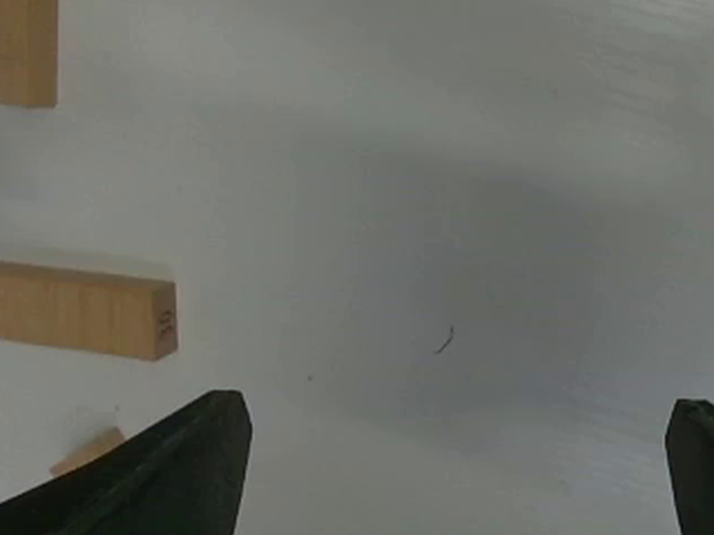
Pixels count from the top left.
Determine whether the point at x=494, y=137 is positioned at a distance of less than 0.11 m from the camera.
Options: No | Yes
No
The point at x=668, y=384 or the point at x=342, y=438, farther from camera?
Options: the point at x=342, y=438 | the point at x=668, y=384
the point at x=342, y=438
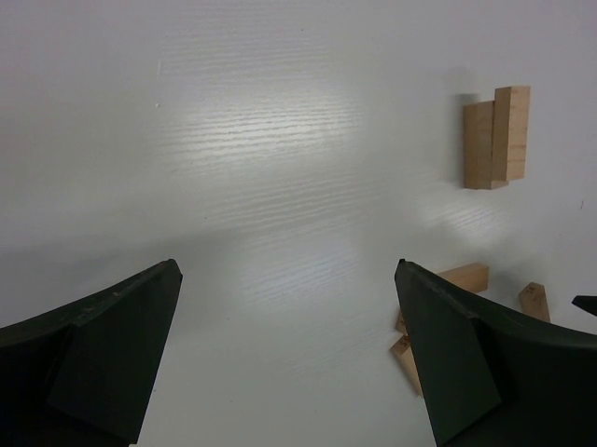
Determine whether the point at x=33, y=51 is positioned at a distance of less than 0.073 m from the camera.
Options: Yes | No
No
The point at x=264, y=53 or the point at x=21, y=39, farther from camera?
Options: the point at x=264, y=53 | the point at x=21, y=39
the point at x=264, y=53
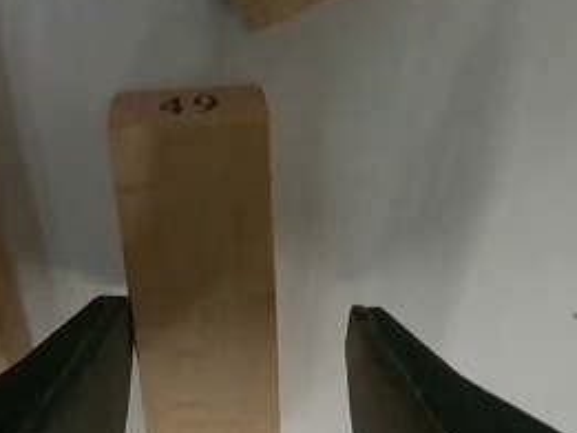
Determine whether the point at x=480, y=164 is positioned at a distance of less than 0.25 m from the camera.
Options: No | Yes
Yes
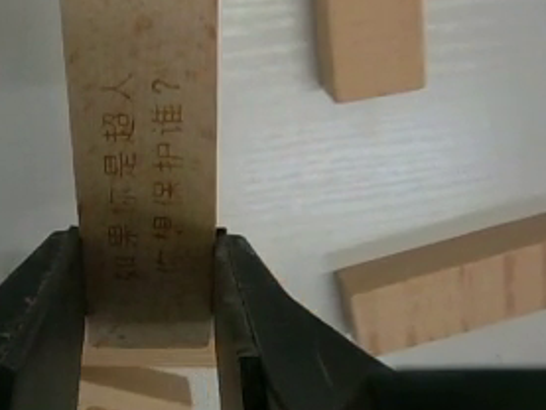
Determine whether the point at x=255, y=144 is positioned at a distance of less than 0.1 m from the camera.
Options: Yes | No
No
